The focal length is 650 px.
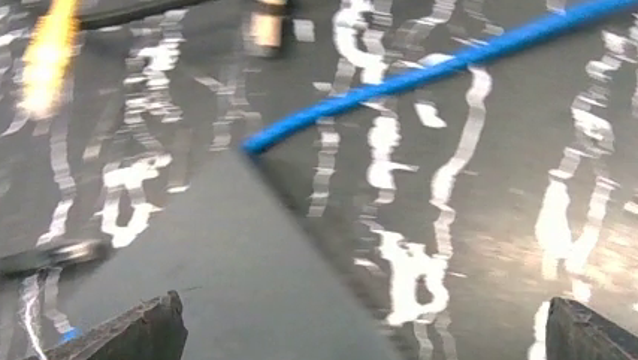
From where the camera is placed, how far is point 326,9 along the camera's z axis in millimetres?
282

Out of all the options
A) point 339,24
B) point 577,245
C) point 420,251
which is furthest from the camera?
point 339,24

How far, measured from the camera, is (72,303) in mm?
271

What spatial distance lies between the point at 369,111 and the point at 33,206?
171 millimetres

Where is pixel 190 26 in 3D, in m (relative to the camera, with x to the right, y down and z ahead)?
(-0.057, -0.069, 0.308)

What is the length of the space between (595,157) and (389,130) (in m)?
0.080

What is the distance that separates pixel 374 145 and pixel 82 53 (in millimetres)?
158

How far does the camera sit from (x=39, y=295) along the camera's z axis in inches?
12.25

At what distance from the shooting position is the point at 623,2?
231 mm

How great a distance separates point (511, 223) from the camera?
232 mm

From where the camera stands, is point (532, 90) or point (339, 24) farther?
point (339, 24)

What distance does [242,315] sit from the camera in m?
0.239

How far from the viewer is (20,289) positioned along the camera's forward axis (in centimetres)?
31.6

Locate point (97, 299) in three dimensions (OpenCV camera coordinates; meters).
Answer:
(-0.087, 0.048, 0.266)

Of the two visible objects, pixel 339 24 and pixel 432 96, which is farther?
pixel 339 24

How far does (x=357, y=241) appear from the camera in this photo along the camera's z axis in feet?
0.835

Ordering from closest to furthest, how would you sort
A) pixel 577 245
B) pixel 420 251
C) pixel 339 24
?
1. pixel 577 245
2. pixel 420 251
3. pixel 339 24

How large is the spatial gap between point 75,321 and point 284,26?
15.0 cm

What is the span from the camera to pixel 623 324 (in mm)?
209

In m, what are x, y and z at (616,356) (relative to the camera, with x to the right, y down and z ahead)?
(0.048, 0.028, 0.097)

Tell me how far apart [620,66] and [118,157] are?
0.714ft

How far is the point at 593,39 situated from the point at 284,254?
139mm

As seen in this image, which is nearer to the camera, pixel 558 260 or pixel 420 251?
pixel 558 260
